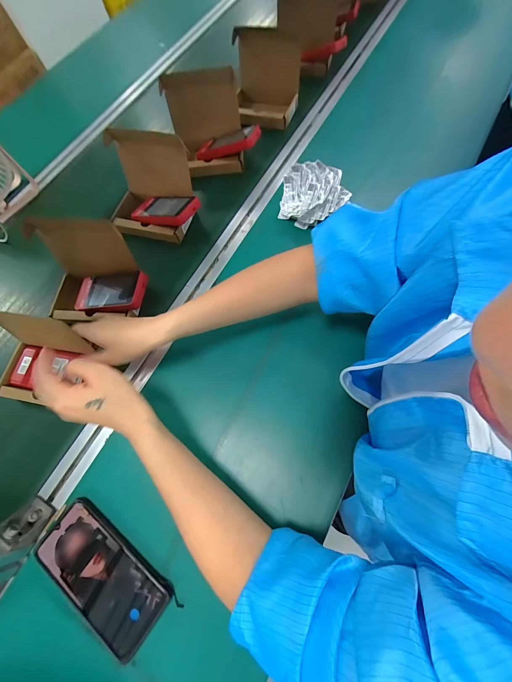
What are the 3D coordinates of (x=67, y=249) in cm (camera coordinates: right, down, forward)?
(-28.0, -13.6, 43.3)

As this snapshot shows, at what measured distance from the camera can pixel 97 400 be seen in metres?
0.289

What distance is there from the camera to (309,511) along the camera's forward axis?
1.116 feet

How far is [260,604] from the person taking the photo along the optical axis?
0.222 metres

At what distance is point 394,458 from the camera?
0.229 metres

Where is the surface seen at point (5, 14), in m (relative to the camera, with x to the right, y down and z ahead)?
(-1.082, -1.410, 1.257)

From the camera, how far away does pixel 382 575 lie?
189 mm

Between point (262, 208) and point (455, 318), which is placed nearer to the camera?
point (455, 318)

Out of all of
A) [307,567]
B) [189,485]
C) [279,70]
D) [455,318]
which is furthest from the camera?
[279,70]

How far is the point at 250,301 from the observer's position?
36.2cm

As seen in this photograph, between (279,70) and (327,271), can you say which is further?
(279,70)

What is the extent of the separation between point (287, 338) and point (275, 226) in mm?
228

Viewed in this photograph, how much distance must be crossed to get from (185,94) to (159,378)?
537 millimetres

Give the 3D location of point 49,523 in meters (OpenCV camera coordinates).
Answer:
(-0.256, 0.228, 0.362)

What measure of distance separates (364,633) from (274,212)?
542 mm

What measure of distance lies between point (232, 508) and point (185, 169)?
514mm

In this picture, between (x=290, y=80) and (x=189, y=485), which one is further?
(x=290, y=80)

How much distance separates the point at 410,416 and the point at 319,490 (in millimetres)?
169

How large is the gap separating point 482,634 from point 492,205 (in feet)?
0.782

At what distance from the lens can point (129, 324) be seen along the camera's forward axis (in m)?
0.362

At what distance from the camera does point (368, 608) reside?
0.176 m

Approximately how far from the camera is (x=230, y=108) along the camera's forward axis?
57.4 cm

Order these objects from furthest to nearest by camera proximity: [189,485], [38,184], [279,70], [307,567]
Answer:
1. [279,70]
2. [38,184]
3. [189,485]
4. [307,567]
